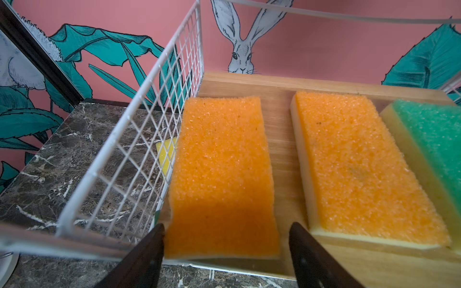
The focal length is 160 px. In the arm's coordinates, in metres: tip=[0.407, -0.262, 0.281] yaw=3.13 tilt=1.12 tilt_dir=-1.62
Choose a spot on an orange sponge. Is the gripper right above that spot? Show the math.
Orange sponge: pixel (222, 175)
Going straight down, the gripper lands at: (226, 231)
Error right in the picture ≈ -0.003 m
Error up in the picture ≈ 0.031 m
Picture right, in the arm's axes = (cos(yaw), sin(yaw)) = (cos(3.13), sin(3.13)) = (-1.000, 0.012)
Picture up, in the arm's axes = (-sin(yaw), cos(yaw)) = (-0.012, -1.000)
Move = error right × picture right + error up × picture up = -0.003 × (-1.000, 0.012) + 0.031 × (-0.012, -1.000) = (0.003, -0.031) m
Goal = tip + move = (0.407, -0.262) + (0.003, -0.031) = (0.410, -0.293) m
Length of the move = √(0.003² + (-0.031)²) = 0.031 m
Lined up (within 0.02 m)? 0.031 ≥ 0.02, so no
